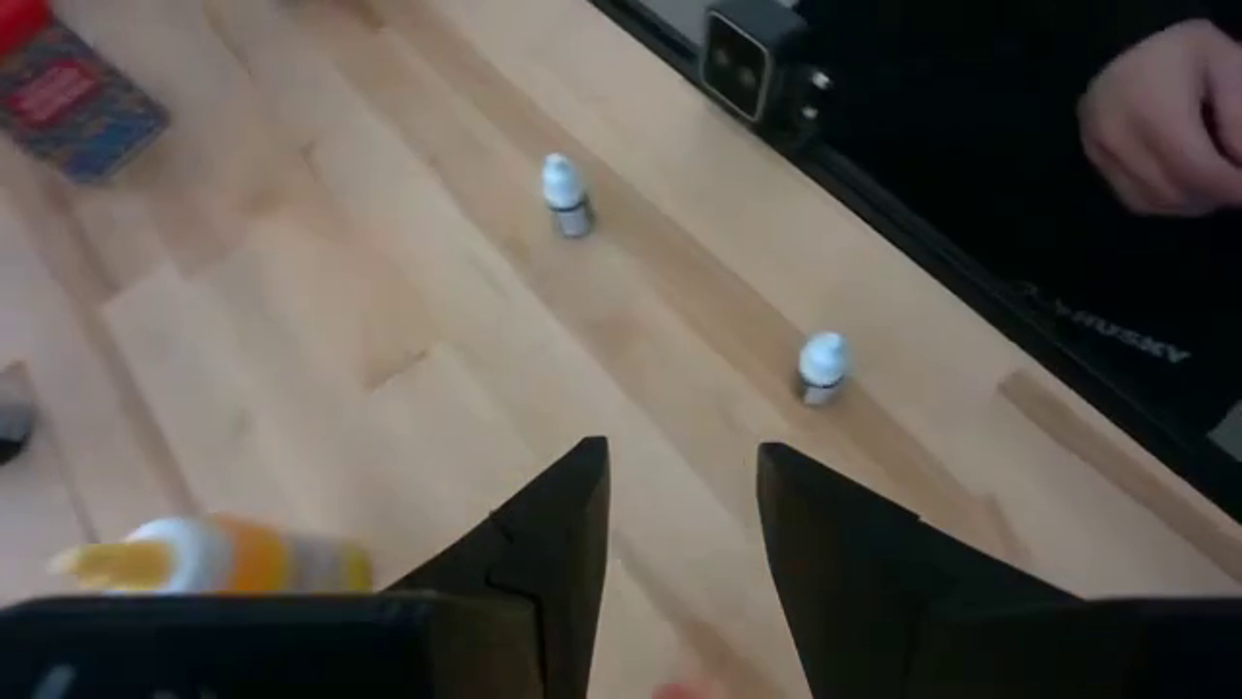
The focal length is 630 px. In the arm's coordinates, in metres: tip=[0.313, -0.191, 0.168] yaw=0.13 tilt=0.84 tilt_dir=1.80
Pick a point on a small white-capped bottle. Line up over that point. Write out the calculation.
Small white-capped bottle: at (825, 356)
Spot straight below the gripper: (697, 589)
Error right in the picture ≈ 0.051 m
Error up in the picture ≈ 0.074 m
Picture right, in the arm's axes = (cos(yaw), sin(yaw)) = (cos(0.13), sin(0.13)) = (0.992, 0.130)
Picture up, in the arm's axes = (-sin(yaw), cos(yaw)) = (-0.130, 0.992)
Move = error right × picture right + error up × picture up = 0.051 × (0.992, 0.130) + 0.074 × (-0.130, 0.992) = (0.041, 0.080) m
New position = tip + move = (0.313, -0.191) + (0.041, 0.080) = (0.354, -0.111) m
Length of the move = √(0.041² + 0.080²) = 0.090 m
Lined up before moving (within 0.02 m)? 0.090 ≥ 0.02, so no
